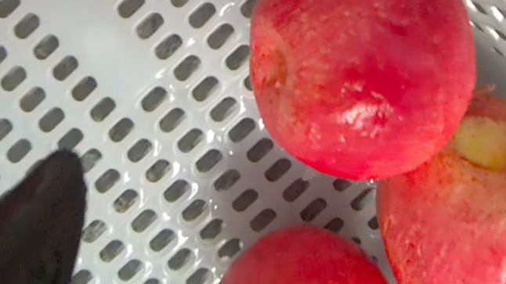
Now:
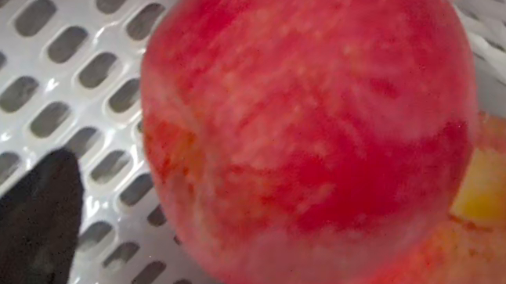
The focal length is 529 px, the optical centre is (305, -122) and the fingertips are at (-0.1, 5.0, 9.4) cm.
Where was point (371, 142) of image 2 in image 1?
[388, 61]
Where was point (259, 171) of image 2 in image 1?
[319, 70]
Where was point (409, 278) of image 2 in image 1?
[425, 192]
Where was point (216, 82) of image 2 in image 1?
[296, 18]
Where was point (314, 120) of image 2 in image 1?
[353, 43]
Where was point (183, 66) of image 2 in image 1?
[277, 10]
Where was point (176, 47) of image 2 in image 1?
[273, 0]
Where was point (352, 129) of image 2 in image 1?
[376, 51]
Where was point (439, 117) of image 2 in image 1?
[436, 55]
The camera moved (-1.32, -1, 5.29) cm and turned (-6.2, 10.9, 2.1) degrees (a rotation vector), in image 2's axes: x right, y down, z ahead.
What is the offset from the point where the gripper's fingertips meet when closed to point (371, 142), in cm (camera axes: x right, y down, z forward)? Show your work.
In image 1: (388, 61)
Lens distortion: small
Without the rotation = (388, 61) rotated by (6.2, -10.9, -2.1) degrees = (291, -4)
Shift in y = -4 - 142 = -146 px
Pixels from centre = -4 - (-122) = 118 px
Depth = (focal length · move down - pixels from centre · move ahead) / shift = (529 · (-1) - 118 · 5.29) / (-146) = (-529 - 624.22) / (-146) = -1153.22 / (-146) = 7.9 cm
Right of the camera ≈ 1.0 cm
Down from the camera ≈ 3.7 cm
From the fingertips = (right, down, depth) - fingertips = (1.0, 3.7, 7.9) - (-0.1, 5.0, 9.4) = (1.1, -1.3, -1.5) cm
Would closing now pinch that exact spot? no
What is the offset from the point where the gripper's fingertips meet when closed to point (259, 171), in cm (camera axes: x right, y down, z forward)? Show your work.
In image 1: (319, 70)
Lens distortion: small
Without the rotation = (319, 70) rotated by (6.2, -10.9, -2.1) degrees = (225, 10)
Shift in y = 10 - 171 = -161 px
Pixels from centre = 10 - (-122) = 132 px
Depth = (focal length · move down - pixels from centre · move ahead) / shift = (529 · (-1) - 132 · 5.29) / (-161) = (-529 - 698.28) / (-161) = -1227.28 / (-161) = 7.6 cm
Right of the camera ≈ -0.7 cm
Down from the camera ≈ 4.0 cm
From the fingertips = (right, down, depth) - fingertips = (-0.7, 4.0, 7.6) - (-0.1, 5.0, 9.4) = (-0.6, -1.0, -1.8) cm
Would closing now pinch that exact spot? maybe
